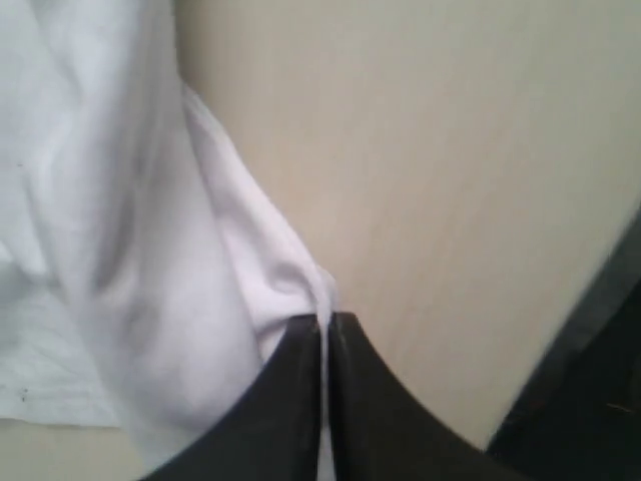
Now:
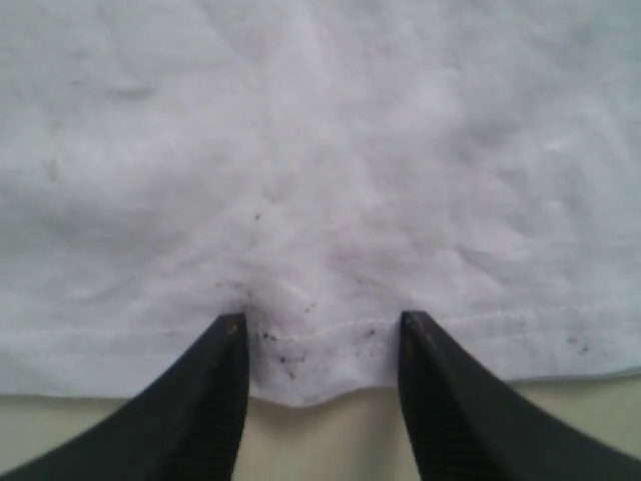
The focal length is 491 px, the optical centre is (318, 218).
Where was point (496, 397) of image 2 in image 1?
on the gripper
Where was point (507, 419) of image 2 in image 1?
on the gripper
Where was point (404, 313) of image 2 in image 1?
on the gripper
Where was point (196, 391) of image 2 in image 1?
on the gripper
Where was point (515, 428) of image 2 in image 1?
on the gripper
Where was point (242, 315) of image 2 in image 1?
on the gripper
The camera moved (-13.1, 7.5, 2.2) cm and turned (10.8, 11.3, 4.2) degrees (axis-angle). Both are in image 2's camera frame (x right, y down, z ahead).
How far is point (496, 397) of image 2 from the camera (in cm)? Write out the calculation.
In image 1: it moves with the camera, so can't triangulate
Estimated depth ≈ 7.9 cm
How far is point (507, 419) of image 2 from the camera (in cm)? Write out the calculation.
In image 1: it moves with the camera, so can't triangulate
Estimated depth ≈ 7.3 cm
